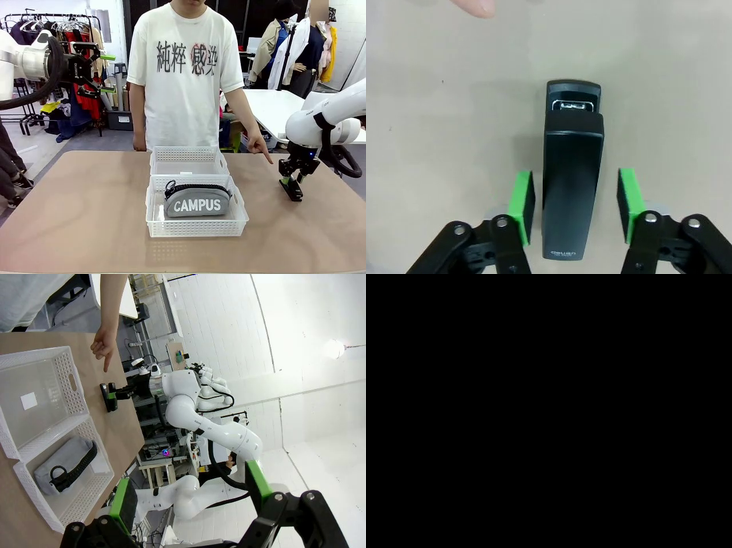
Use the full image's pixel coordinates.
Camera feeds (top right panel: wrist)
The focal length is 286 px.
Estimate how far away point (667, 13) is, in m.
0.161
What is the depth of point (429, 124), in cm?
18.0
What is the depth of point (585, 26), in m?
0.163
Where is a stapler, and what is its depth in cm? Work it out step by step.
Position in the image: (572, 186)
Endpoints: (544, 168), (599, 171)
Apparent span = √((599 - 544)² + (171 - 168)²) = 55 px
Actual span ≈ 2.7 cm
Distance = focal length · actual span / apparent span = 286 · 2.7 / 55 = 14.0 cm
